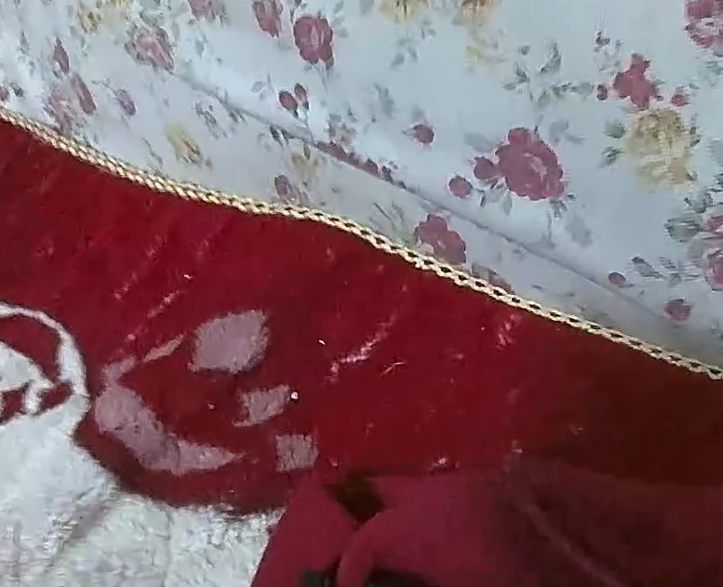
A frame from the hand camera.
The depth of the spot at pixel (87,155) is 0.313 m.
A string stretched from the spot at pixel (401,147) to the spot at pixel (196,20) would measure 0.122 m.
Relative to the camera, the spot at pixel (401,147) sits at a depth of 0.217 m.
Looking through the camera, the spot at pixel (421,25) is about 0.192 m away.
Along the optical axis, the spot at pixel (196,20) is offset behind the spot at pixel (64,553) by 0.094 m.
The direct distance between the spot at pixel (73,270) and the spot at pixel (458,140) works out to 0.203 m.
